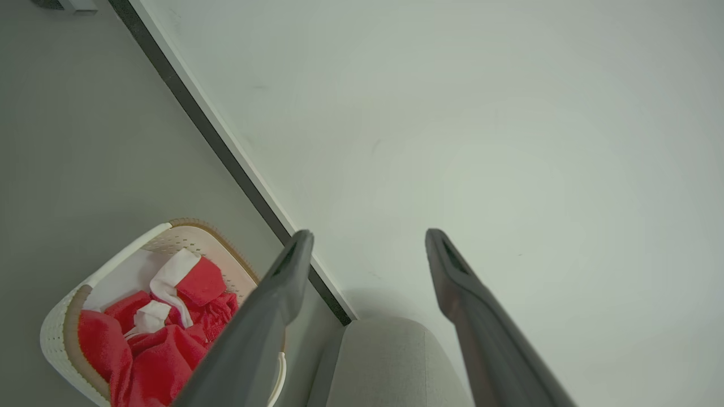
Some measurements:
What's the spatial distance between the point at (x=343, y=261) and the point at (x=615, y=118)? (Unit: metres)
Looks like 0.688 m.

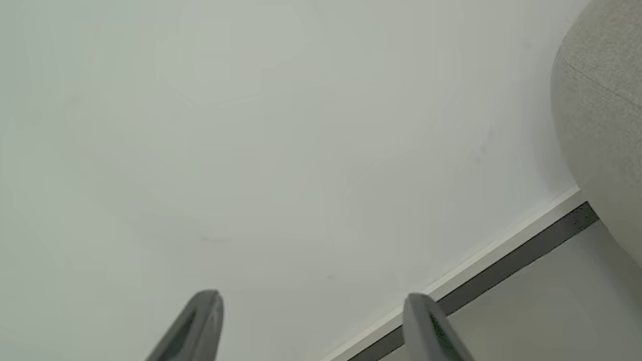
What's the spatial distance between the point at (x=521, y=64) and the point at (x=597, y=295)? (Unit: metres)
Looks like 0.305 m.

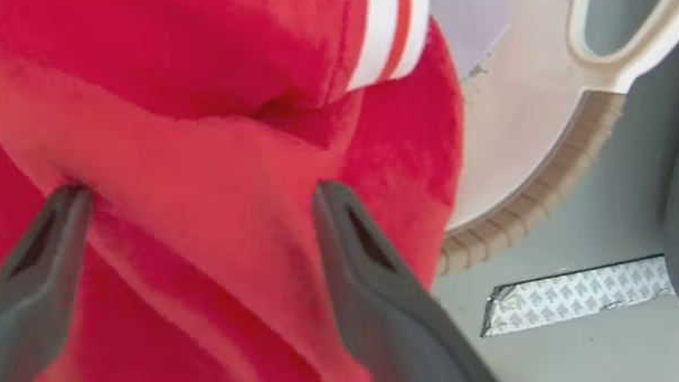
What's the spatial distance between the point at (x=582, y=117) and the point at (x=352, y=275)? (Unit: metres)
Looks like 0.123 m.

